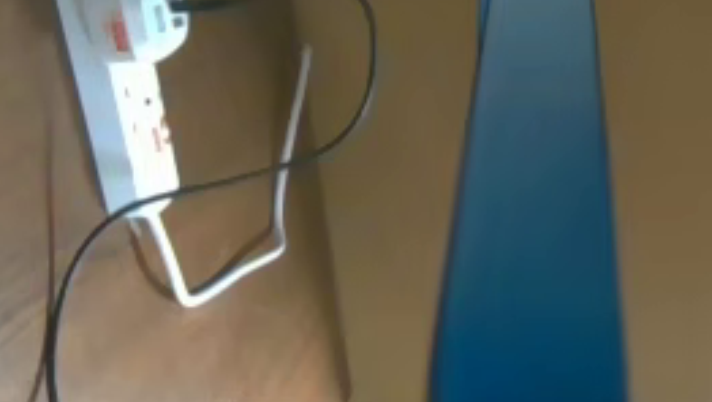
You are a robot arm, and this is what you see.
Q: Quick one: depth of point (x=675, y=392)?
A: Somewhere near 98.7 cm.
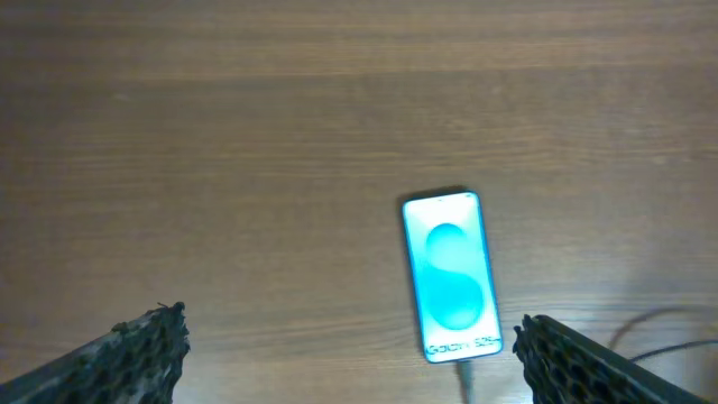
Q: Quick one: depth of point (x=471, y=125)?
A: Somewhere near 37.2 cm.
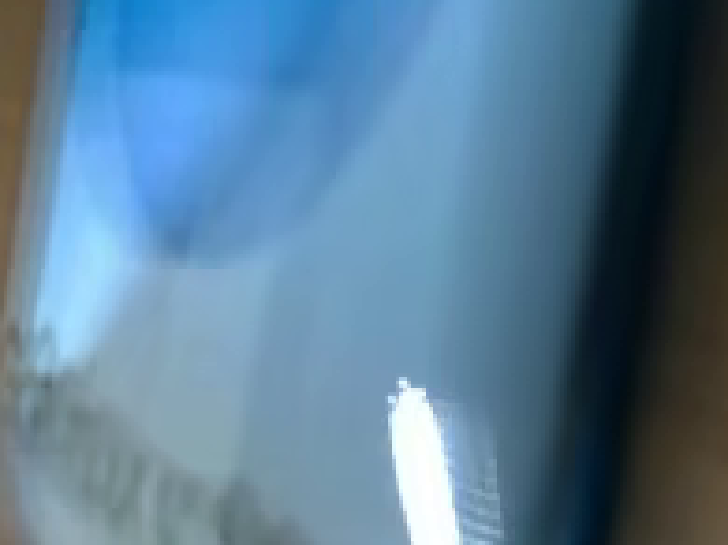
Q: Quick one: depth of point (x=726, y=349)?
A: Somewhere near 47.5 cm.
